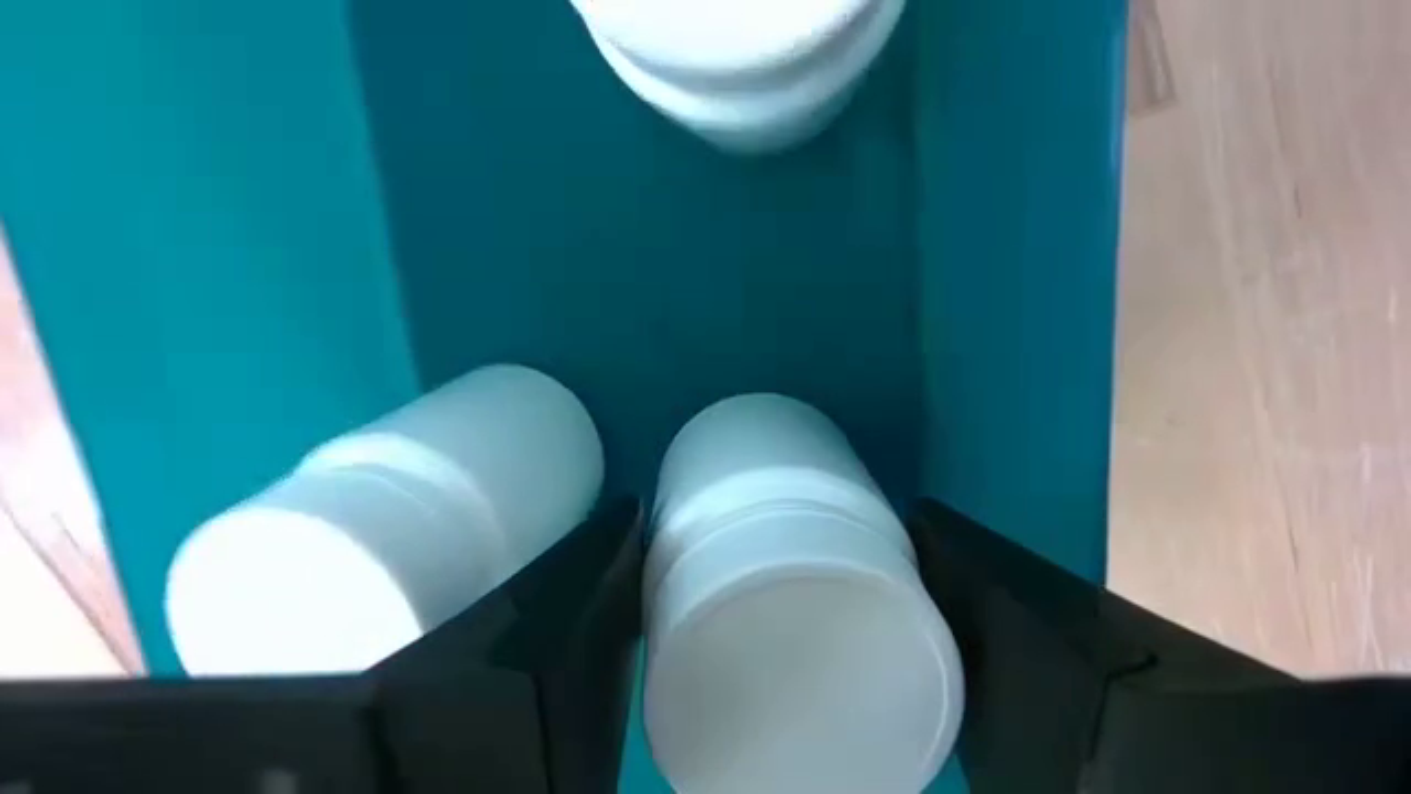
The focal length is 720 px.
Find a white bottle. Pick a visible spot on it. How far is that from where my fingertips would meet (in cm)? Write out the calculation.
Where the fingertips would meet: at (778, 529), depth ≈ 11.0 cm
White bottle: at (419, 508), depth ≈ 9.0 cm
Ahead = object depth - fingertip depth = 9.0 - 11.0 = -2.0 cm
Right of the fingertips ≈ -4.7 cm
Down from the fingertips ≈ -0.6 cm
Total distance = √(ahead² + right² + down²) = √((-2.0)² + (-4.7)² + (-0.6)²) = 5.1 cm
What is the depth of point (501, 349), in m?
0.147
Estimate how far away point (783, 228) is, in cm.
13.6
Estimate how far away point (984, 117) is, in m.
0.125
